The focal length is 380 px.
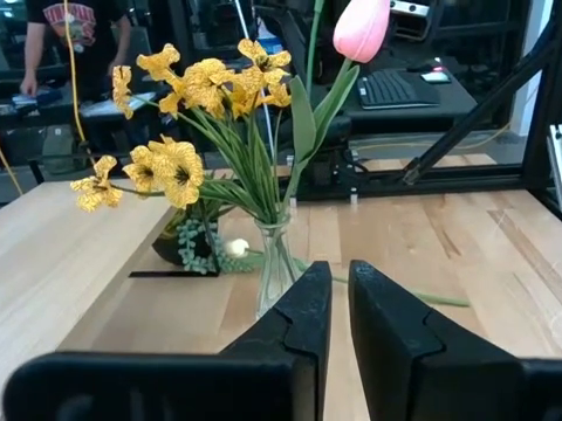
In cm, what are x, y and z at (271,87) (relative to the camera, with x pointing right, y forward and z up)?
(-0.7, 29.0, 9.4)

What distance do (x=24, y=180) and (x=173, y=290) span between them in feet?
8.49

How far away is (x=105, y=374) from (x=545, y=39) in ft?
2.27

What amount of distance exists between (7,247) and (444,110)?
876 millimetres

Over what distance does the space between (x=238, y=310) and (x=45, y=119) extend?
75.17 inches

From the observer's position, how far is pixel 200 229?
0.50 metres

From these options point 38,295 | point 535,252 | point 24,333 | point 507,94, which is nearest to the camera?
point 24,333

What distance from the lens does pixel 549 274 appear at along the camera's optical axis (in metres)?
0.45

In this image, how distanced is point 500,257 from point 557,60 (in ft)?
1.01

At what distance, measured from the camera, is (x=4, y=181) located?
3.04 meters

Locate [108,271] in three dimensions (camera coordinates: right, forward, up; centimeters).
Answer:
(-13.0, 28.8, -4.6)

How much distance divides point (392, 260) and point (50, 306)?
39.4 cm

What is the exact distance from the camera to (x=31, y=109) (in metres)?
1.92

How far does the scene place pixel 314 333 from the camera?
65 millimetres

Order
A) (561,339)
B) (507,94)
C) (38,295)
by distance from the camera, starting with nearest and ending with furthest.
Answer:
(38,295), (561,339), (507,94)

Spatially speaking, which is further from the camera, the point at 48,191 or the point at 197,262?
the point at 197,262

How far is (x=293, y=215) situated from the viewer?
25.12 inches

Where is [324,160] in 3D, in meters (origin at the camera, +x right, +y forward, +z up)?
(0.076, 0.650, 0.085)

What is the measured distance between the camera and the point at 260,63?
0.864ft

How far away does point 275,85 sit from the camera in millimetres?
288

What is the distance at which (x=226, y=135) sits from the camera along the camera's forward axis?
29.7 centimetres

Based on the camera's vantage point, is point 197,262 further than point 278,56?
Yes

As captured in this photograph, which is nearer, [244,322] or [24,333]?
[24,333]
